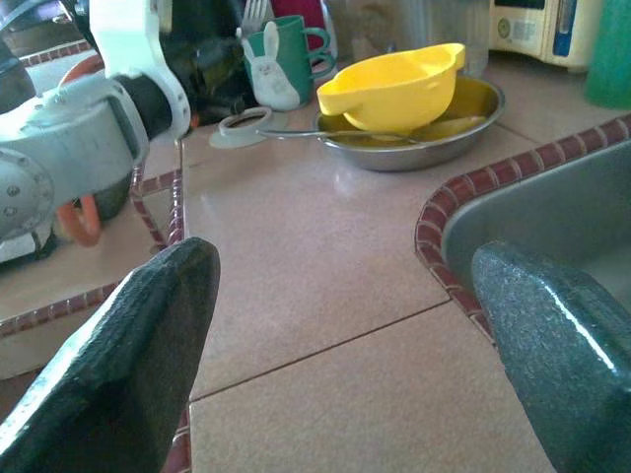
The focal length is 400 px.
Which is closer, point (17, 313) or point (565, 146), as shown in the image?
point (565, 146)

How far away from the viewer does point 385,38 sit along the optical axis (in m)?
0.446

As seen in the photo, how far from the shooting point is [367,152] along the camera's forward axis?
0.995 feet

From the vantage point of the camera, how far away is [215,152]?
437mm

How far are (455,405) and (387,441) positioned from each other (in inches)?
1.26

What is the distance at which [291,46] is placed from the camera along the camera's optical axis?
44.3cm

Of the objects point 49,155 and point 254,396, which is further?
point 49,155

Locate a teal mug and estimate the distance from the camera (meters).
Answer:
[289,53], 0.444 meters

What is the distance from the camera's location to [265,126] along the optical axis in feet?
1.455

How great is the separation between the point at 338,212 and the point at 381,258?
0.063m

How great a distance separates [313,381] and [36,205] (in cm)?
18.1

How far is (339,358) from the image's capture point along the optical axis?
19.4 centimetres

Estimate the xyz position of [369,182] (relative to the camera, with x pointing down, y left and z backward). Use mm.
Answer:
(-39, -42, -317)

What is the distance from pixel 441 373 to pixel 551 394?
0.112 m

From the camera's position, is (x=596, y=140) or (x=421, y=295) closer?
(x=421, y=295)

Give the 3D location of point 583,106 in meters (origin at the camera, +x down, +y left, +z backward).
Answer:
(-0.107, -0.229, -0.339)

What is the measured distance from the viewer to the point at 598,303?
6.5cm

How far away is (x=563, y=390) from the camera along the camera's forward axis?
6.7 cm
